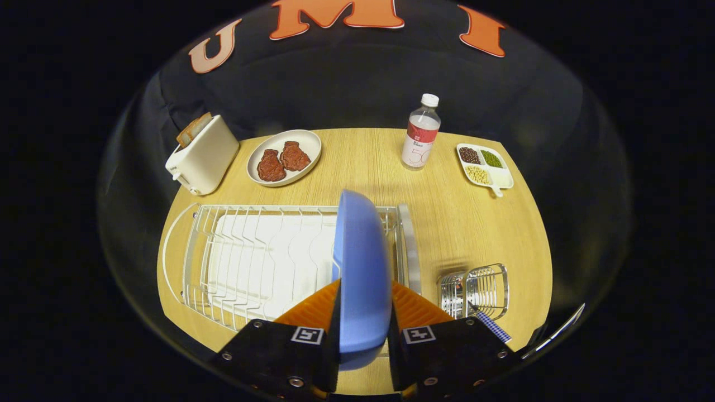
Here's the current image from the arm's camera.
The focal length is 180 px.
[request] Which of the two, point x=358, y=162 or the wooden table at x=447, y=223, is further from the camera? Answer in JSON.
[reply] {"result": "point x=358, y=162"}
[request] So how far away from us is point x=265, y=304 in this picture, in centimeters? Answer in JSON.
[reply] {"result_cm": 23.1}
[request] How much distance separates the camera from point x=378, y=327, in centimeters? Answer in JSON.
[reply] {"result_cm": 7.4}
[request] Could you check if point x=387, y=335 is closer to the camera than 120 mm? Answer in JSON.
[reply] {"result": true}
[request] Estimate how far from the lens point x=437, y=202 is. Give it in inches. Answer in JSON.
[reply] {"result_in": 13.0}
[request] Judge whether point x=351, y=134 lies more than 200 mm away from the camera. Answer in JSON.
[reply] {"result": true}
